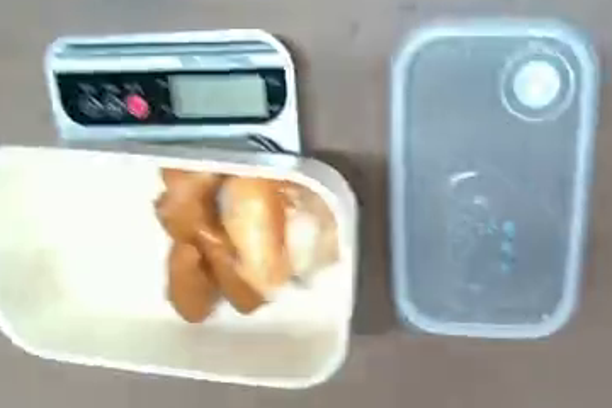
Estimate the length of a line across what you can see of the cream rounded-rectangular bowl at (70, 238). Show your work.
Physical size ≈ 12.1 cm
Opposite edges: (149, 372), (167, 149)
Size in the image = √((167 - 149)² + (372 - 149)²) = 224 px
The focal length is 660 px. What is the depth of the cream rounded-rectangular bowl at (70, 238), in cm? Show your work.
Depth = focal length × physical size / size in the image = 660 × 12.1 / 224 = 35.7 cm
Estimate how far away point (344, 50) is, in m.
0.370
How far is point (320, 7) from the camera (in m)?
0.364
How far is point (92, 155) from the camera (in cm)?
31.7
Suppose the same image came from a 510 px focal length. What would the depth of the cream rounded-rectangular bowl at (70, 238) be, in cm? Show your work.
Depth = focal length × physical size / size in the image = 510 × 12.1 / 224 = 27.5 cm
